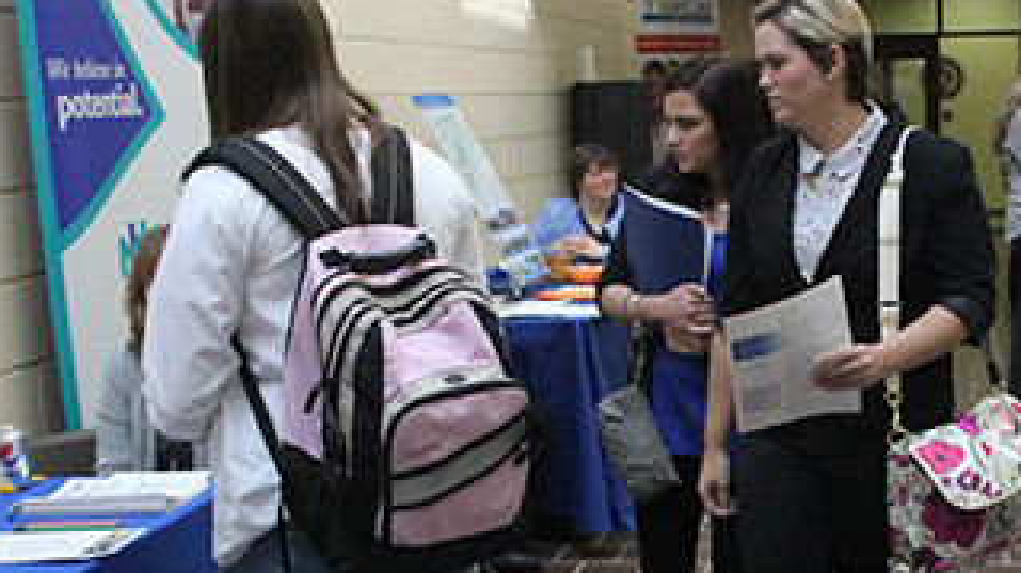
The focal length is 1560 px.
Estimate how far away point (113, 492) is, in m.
2.855
